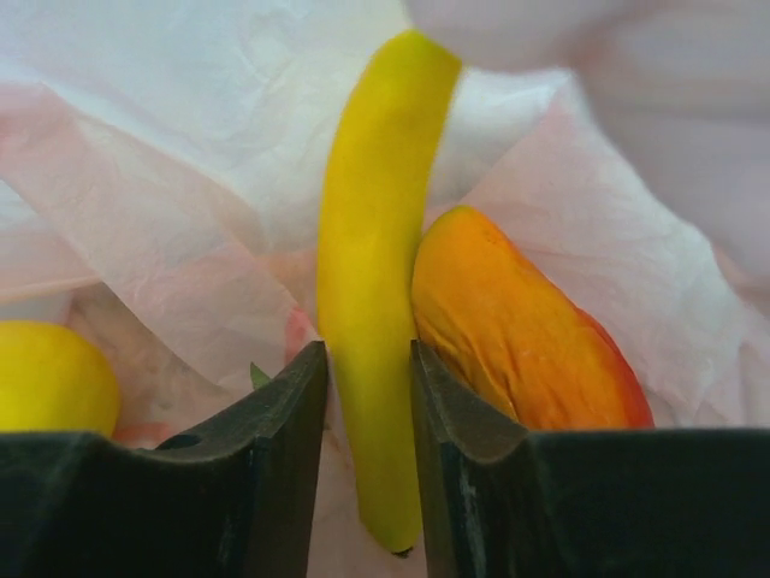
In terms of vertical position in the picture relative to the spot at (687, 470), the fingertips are further up.
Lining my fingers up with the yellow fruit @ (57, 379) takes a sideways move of 3.8 in left.
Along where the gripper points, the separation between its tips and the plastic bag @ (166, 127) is 4.6 in.
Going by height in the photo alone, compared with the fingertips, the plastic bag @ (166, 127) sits higher.
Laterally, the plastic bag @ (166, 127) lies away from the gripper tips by 3.7 in left.
